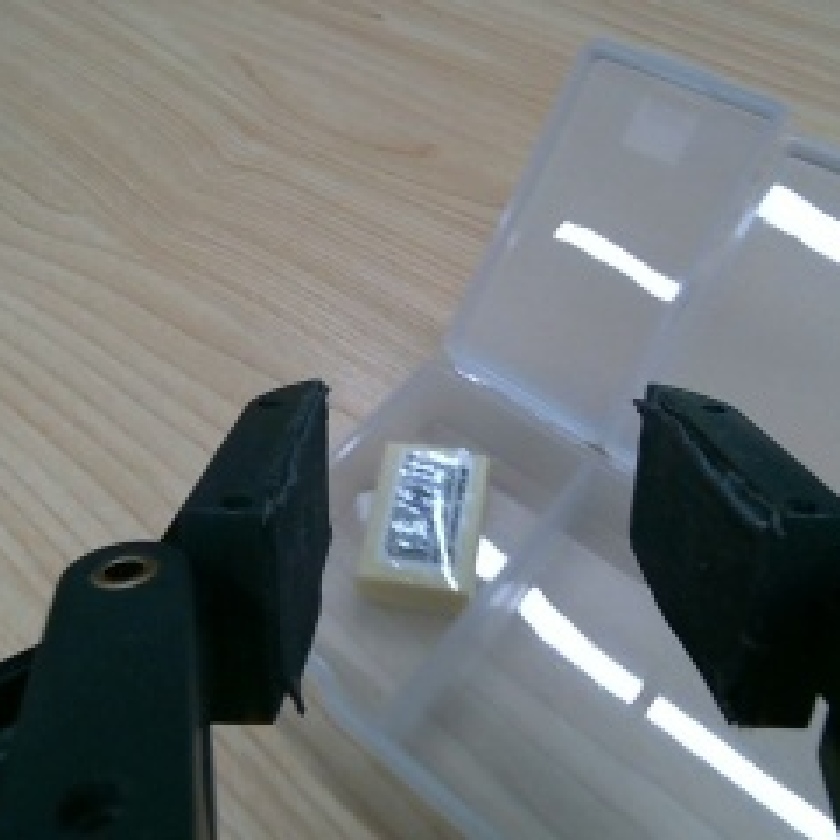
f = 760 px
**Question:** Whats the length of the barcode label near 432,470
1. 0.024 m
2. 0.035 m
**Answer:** 1

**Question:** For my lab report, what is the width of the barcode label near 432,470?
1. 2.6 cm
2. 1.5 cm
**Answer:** 2

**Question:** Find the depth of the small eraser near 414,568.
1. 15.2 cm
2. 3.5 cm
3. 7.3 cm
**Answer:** 1

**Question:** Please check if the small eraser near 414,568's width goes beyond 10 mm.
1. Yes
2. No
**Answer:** 1

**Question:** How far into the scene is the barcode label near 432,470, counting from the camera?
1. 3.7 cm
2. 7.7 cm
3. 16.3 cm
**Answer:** 3

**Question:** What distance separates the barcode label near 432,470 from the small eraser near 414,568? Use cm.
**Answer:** 2.2 cm

